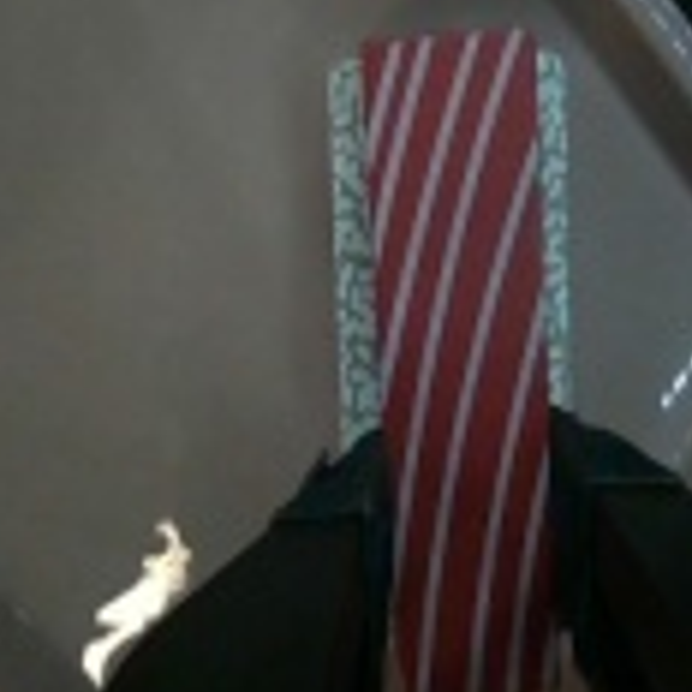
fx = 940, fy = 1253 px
Camera distance of the pink tray at [14, 146]?
Options: 17 cm | 9 cm | 4 cm | 35 cm
17 cm

For this image, determine the depth of the spot at [50, 253].
Options: 17 cm | 30 cm | 10 cm | 53 cm
17 cm

Which has the larger depth value, the spot at [450, 348] or the spot at [671, 301]?
Options: the spot at [671, 301] | the spot at [450, 348]
the spot at [671, 301]

what depth is the spot at [56, 450] at
Options: 4 cm | 18 cm | 8 cm
18 cm

Depth reading at the spot at [581, 38]?
Options: 16 cm | 28 cm
16 cm

Looking at this photo, what's the depth of the spot at [74, 563]?
Options: 10 cm | 18 cm
18 cm

Camera distance of the spot at [26, 360]?
Options: 18 cm | 9 cm | 5 cm
18 cm

